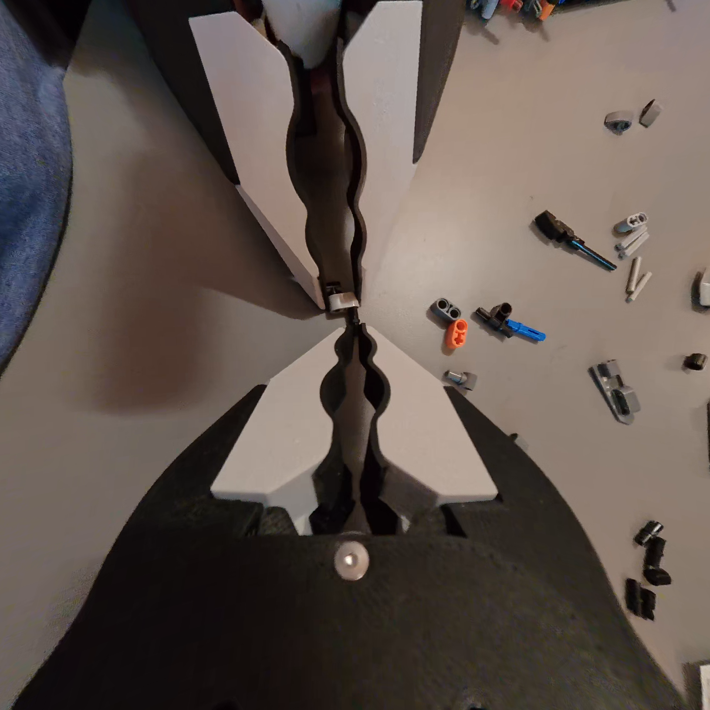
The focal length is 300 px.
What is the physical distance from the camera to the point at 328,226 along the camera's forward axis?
6.39 inches

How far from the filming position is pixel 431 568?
49 mm

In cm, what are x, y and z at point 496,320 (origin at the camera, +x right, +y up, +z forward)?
(7.6, 1.9, 16.1)

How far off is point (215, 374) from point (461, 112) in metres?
0.210

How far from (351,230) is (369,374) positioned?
96mm

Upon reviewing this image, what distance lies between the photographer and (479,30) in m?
0.193

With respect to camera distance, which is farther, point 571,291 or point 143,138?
point 571,291

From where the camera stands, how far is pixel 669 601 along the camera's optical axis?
0.163 metres

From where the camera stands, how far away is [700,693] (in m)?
0.159

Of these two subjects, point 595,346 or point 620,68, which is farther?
point 620,68

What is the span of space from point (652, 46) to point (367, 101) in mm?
274

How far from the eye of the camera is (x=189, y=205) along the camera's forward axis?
0.153 meters

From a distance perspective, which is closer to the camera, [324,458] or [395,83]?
[324,458]

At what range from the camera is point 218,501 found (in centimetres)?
6.2

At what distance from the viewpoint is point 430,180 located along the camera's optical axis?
0.573 ft

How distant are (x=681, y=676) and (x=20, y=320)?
0.372m

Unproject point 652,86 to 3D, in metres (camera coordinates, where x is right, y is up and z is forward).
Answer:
(0.207, 0.187, 0.208)

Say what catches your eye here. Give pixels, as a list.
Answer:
- small black pin [353,317]
